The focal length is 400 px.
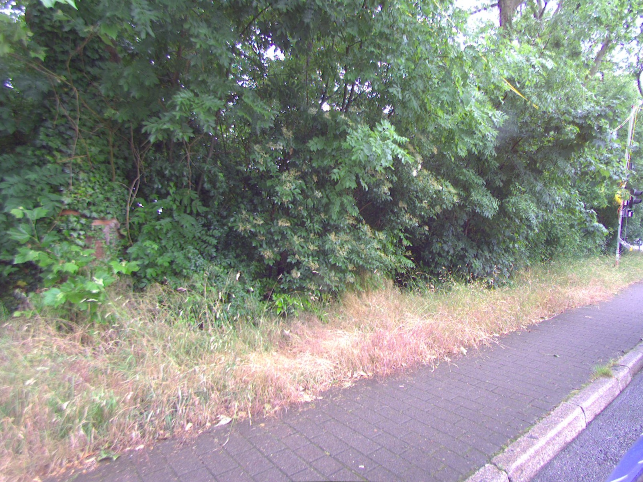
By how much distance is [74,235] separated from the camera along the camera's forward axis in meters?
3.93

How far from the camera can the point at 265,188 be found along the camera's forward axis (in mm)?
4720

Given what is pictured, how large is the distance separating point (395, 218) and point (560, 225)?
7.73 m

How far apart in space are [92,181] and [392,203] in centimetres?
412

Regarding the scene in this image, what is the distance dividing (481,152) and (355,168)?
4054 mm

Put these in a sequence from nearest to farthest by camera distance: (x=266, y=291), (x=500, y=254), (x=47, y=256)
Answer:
(x=47, y=256) → (x=266, y=291) → (x=500, y=254)

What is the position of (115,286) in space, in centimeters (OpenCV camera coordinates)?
(-209, 44, 413)

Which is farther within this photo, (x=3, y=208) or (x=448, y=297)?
(x=448, y=297)

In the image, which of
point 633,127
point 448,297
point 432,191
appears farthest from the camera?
point 633,127

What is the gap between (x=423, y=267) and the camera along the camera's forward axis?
8208 millimetres

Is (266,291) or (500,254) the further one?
(500,254)

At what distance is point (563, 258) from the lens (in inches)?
465

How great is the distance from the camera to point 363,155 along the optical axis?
3599 mm

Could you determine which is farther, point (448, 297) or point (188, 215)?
point (448, 297)

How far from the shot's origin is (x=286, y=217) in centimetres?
490

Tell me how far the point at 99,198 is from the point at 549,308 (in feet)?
23.6

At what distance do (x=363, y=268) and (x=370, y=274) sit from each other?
374mm

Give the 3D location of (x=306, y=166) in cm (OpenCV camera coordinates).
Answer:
(-17, -80, 445)

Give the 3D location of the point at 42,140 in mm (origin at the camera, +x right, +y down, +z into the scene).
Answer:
(-2614, -912, 3834)

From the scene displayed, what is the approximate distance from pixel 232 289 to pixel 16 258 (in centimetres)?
196

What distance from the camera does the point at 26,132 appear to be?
3915mm

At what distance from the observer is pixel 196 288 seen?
4241 millimetres

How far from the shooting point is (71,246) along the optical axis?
12.7 feet
